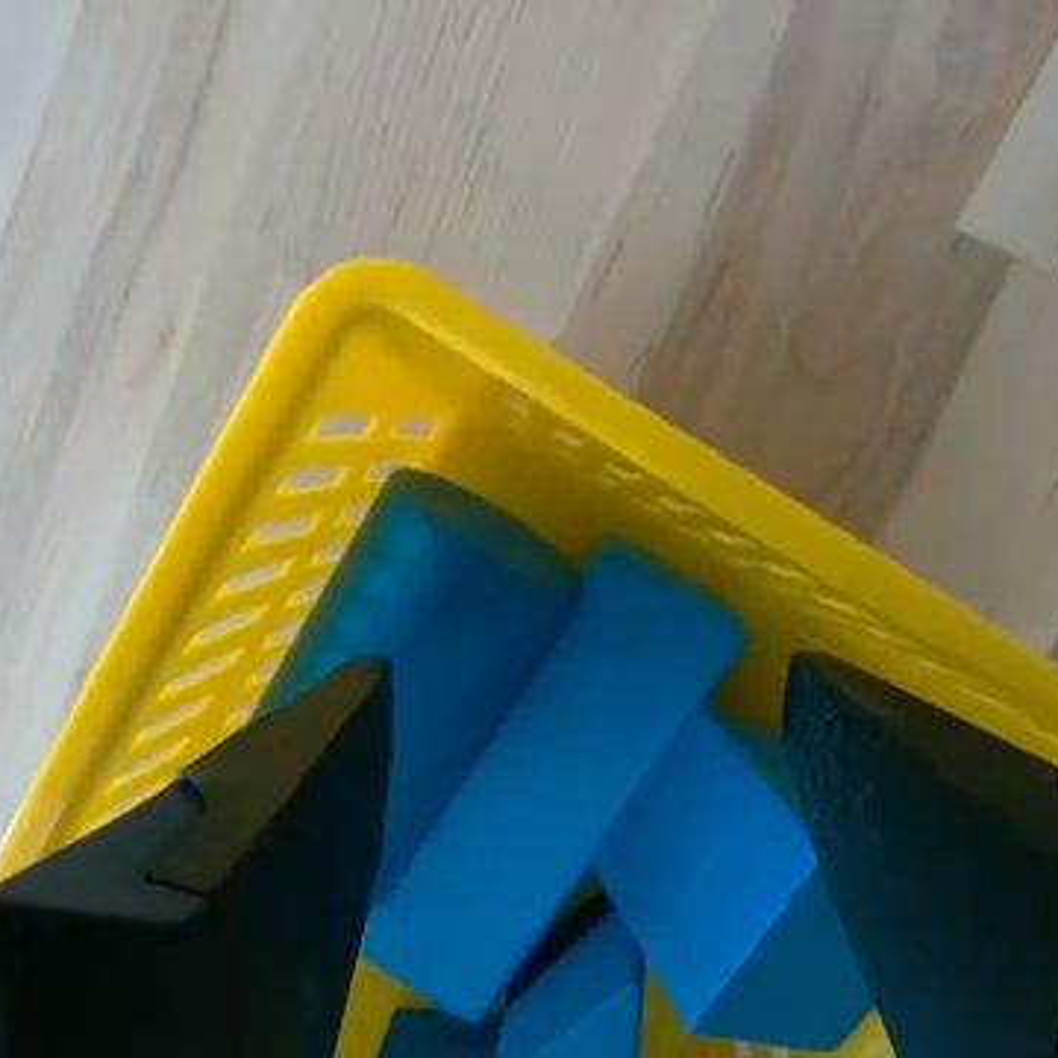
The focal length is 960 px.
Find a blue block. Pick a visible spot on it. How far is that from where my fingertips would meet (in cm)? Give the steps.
Where the fingertips would meet: pixel (604, 704), depth ≈ 11.0 cm
Blue block: pixel (648, 645), depth ≈ 12.7 cm
Ahead = object depth - fingertip depth = 12.7 - 11.0 = 1.7 cm
Right of the fingertips ≈ 0.8 cm
Down from the fingertips ≈ -0.5 cm
Total distance = √(ahead² + right² + down²) = √(1.7² + 0.8² + (-0.5)²) = 1.9 cm
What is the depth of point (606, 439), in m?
0.09
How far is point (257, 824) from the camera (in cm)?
6.7
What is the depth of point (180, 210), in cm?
14.8
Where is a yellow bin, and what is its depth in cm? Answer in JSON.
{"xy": [512, 436], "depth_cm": 14.4}
